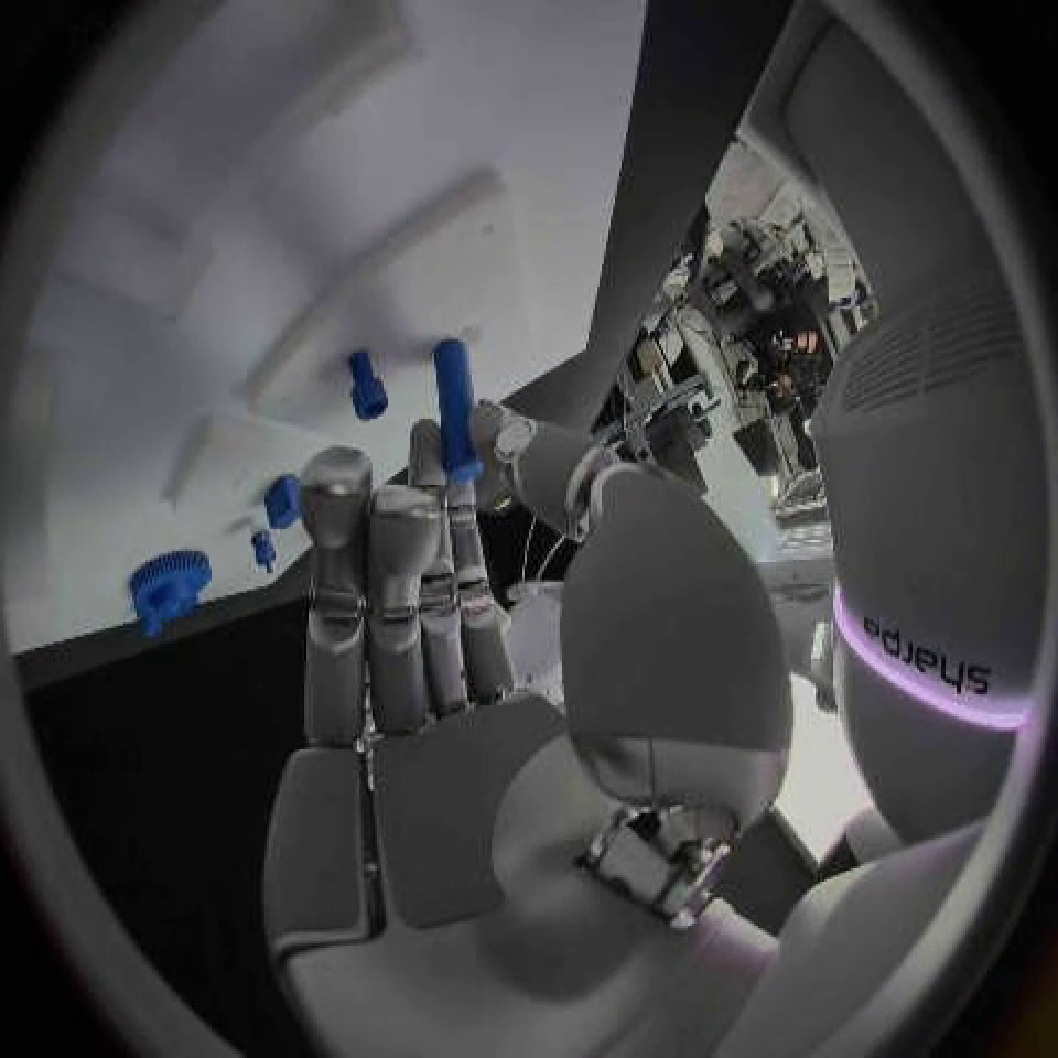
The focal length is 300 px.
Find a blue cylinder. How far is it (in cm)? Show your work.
Position in the image: (461, 461)
Edges: (451, 339), (464, 480)
Apparent size = √((464 − 451)² + (480 − 339)²) = 142 px
Real size ≈ 5.3 cm
Depth = focal length × real size / apparent size = 300 × 5.3 / 142 = 11.2 cm
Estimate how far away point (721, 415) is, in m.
2.411
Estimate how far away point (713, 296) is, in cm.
178.8
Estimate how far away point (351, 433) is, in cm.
14.3
